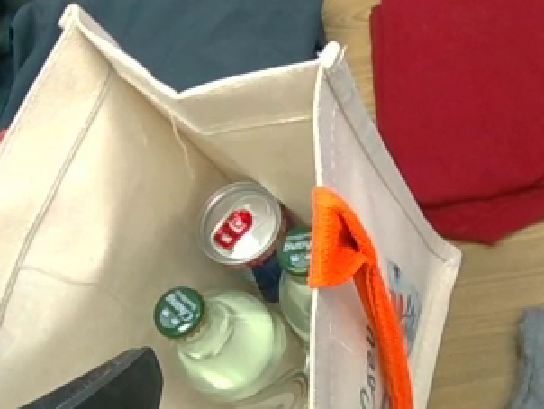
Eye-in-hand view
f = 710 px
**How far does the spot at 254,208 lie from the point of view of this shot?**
The spot at 254,208 lies at roughly 41.7 cm from the camera.

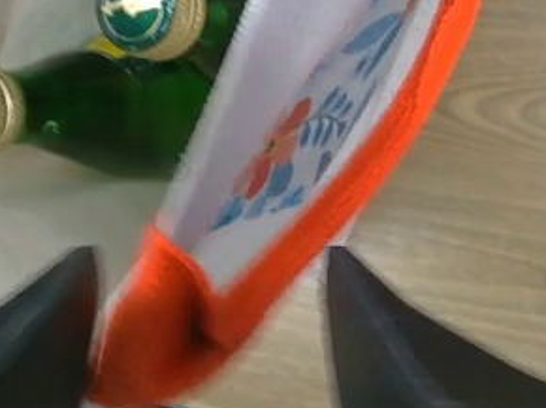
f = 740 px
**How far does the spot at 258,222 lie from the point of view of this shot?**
The spot at 258,222 lies at roughly 16.3 cm from the camera.

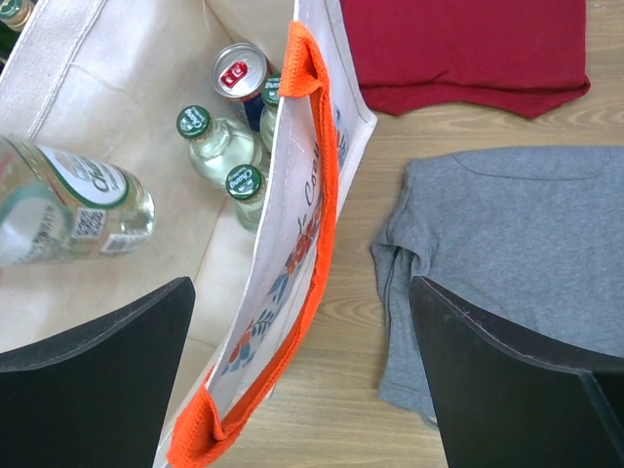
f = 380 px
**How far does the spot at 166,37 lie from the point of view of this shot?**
The spot at 166,37 lies at roughly 28.8 cm from the camera.

